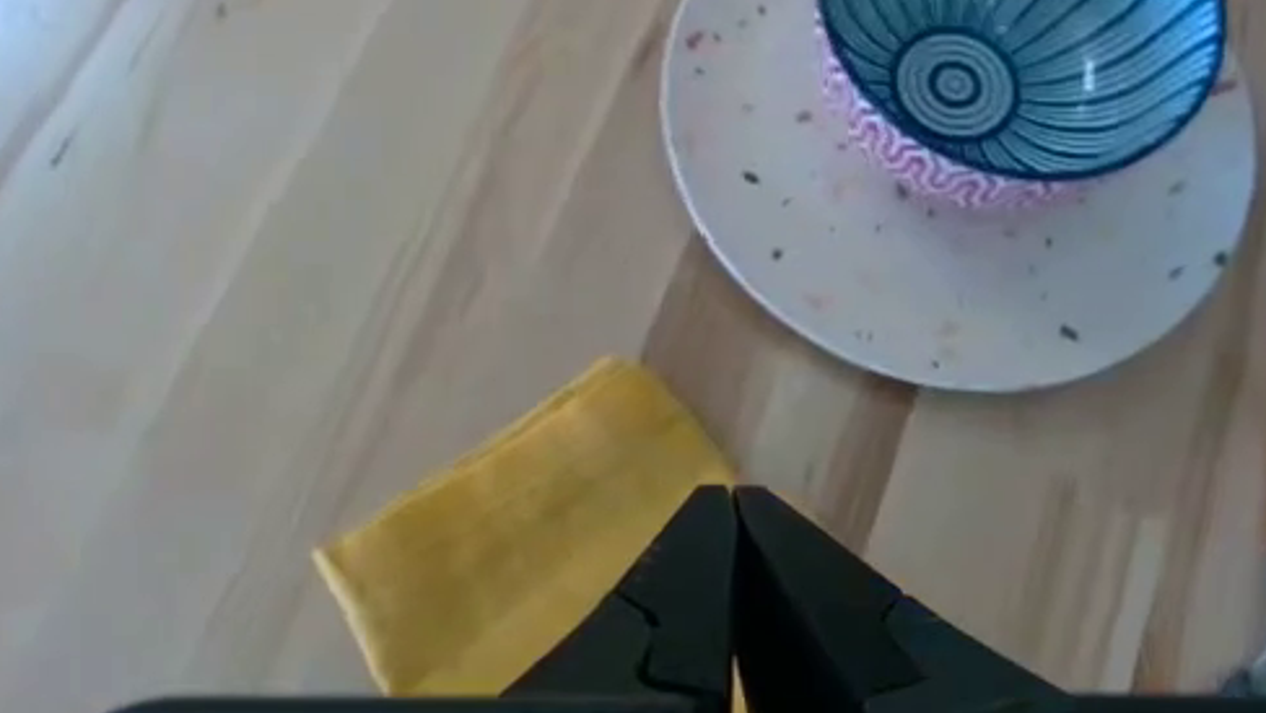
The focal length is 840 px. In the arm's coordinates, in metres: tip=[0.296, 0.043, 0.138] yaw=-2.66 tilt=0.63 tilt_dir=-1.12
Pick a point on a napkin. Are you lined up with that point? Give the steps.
Napkin: at (520, 543)
Spot straight below the gripper: (696, 587)
Gap right in the image ≈ -0.051 m
Gap up in the image ≈ 0.012 m
Image right, in the arm's axes = (cos(yaw), sin(yaw)) = (cos(-2.66), sin(-2.66)) = (-0.886, -0.463)
Image up, in the arm's axes = (-sin(yaw), cos(yaw)) = (0.463, -0.886)
Move = gap right × image right + gap up × image up = -0.051 × (-0.886, -0.463) + 0.012 × (0.463, -0.886) = (0.051, 0.013) m
Target = tip + move = (0.296, 0.043) + (0.051, 0.013) = (0.347, 0.056) m
Distance to move = √(0.051² + 0.013²) = 0.053 m
Lined up (within 0.02 m)? 0.053 ≥ 0.02, so no
